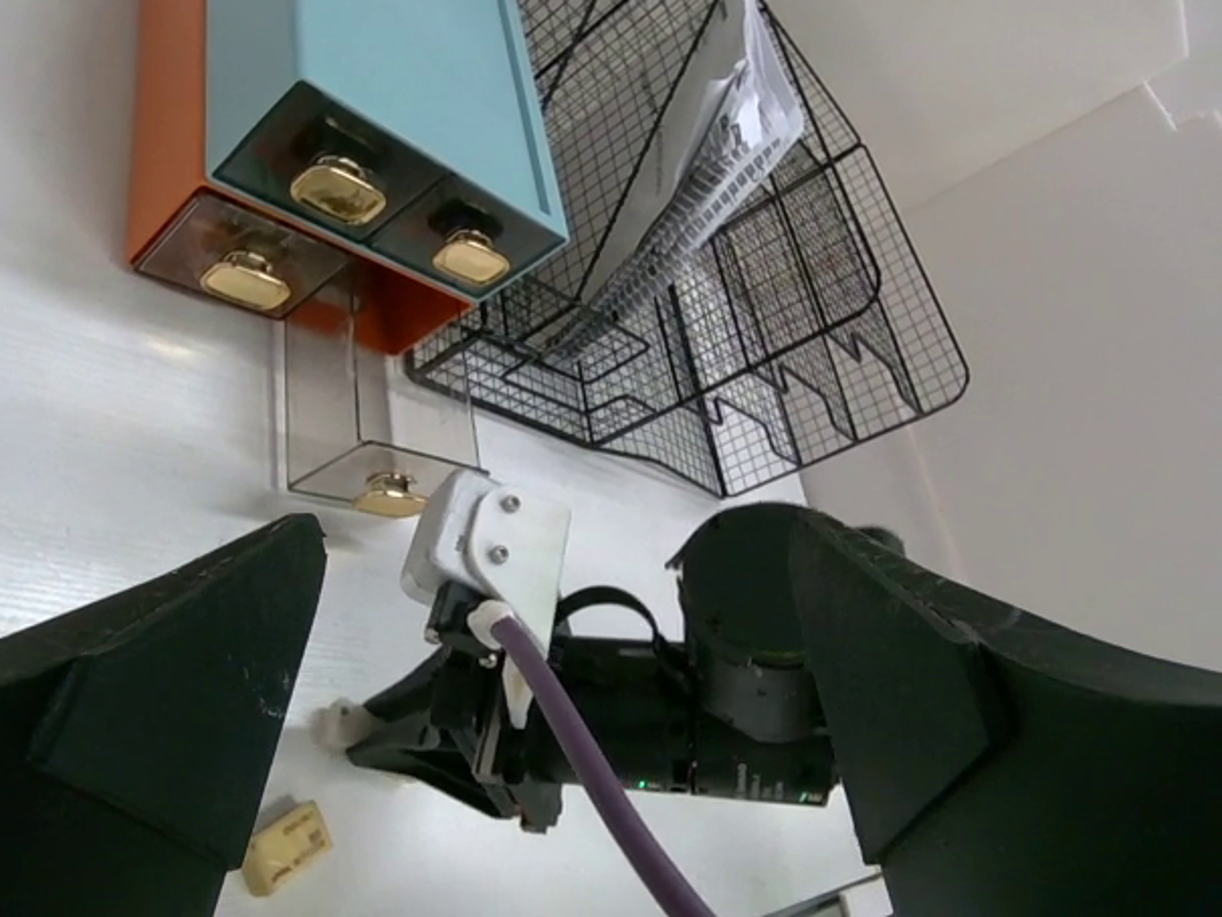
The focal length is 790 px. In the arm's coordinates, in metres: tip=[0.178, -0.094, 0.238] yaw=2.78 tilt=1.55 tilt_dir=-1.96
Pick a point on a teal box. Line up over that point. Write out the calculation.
Teal box: pixel (376, 104)
Where the gripper would land: (49, 763)
Error right in the image ≈ -0.017 m, after correcting for the viewing angle (in raw pixels, the point is right of the landing spot)
Error up in the image ≈ 0.233 m
Image right, in the arm's axes = (cos(yaw), sin(yaw)) = (cos(2.78), sin(2.78)) = (-0.935, 0.354)
Image up, in the arm's axes = (-sin(yaw), cos(yaw)) = (-0.354, -0.935)
Move = error right · image right + error up · image up = -0.017 · (-0.935, 0.354) + 0.233 · (-0.354, -0.935) = (-0.067, -0.224) m
New position = tip + move = (0.178, -0.094) + (-0.067, -0.224) = (0.111, -0.318) m
Distance to move = √((-0.067)² + (-0.224)²) = 0.234 m
Lined up before the move (within 0.02 m)? 0.234 ≥ 0.02, so no
